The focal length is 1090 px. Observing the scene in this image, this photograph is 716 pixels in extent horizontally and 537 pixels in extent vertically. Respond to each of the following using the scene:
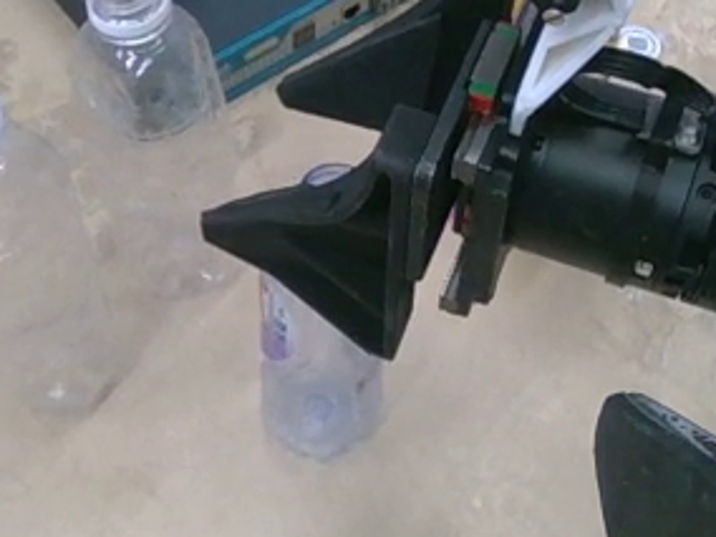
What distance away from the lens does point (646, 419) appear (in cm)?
13.1

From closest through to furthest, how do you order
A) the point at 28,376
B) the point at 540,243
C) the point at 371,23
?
the point at 540,243 < the point at 28,376 < the point at 371,23

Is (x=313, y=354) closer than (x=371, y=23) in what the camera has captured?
Yes

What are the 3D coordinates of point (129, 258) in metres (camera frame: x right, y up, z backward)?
(-0.119, 0.005, -0.564)

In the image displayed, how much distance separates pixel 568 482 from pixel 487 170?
0.915 ft

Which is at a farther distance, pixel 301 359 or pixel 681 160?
pixel 301 359

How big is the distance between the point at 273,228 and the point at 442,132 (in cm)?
8.1

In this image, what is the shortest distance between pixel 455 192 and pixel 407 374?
0.844ft

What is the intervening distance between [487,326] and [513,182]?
277 mm

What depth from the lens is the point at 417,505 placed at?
20.39 inches

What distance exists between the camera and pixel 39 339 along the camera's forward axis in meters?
0.467

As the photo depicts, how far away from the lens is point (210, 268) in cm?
56.8

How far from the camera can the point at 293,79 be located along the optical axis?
399mm

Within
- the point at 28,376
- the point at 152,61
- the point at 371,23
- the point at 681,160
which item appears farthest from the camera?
the point at 371,23

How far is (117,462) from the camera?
1.714 feet

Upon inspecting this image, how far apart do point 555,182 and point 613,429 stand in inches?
6.57

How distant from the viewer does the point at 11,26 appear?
0.661m

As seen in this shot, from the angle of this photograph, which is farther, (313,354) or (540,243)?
(313,354)

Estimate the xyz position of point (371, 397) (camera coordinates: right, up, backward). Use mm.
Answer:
(6, -58, -493)

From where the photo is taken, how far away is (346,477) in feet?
1.716

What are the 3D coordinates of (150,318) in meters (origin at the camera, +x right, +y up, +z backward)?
(-0.108, -0.026, -0.562)

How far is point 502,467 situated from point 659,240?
252 mm

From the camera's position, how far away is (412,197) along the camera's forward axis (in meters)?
0.289
